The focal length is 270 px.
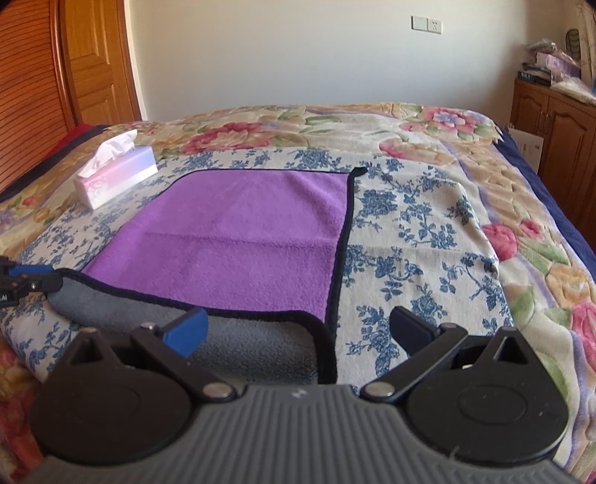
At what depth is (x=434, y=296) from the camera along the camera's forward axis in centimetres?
18.6

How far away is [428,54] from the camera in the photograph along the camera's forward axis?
39.94 inches

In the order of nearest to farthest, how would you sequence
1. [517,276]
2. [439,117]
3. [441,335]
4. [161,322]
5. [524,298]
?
[441,335] → [161,322] → [524,298] → [517,276] → [439,117]

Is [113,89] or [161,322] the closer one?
[161,322]

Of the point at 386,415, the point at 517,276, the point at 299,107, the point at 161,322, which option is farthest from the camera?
the point at 299,107

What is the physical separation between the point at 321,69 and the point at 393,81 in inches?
14.55

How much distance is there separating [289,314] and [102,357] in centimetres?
11.4

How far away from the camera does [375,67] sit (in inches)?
44.67

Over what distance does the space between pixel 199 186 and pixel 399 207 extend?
0.839ft

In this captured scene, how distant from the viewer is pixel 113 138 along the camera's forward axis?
1.176 ft

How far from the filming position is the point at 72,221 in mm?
321

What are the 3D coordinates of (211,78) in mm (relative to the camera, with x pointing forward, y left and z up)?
(1317, 509, 947)

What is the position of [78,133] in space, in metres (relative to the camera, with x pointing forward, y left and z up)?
(0.652, 0.757, 0.376)

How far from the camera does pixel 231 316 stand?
0.171 meters

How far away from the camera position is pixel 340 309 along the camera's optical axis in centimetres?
18.5

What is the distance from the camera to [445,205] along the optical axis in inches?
11.20

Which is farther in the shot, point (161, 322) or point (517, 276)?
point (517, 276)

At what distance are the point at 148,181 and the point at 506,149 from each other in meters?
0.761

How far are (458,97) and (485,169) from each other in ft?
3.442

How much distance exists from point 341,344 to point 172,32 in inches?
70.93

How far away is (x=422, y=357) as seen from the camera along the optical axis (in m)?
0.068

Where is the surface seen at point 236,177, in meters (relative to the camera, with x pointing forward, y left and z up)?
(0.363, 0.087, 0.091)

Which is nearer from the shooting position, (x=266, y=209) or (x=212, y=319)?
(x=212, y=319)
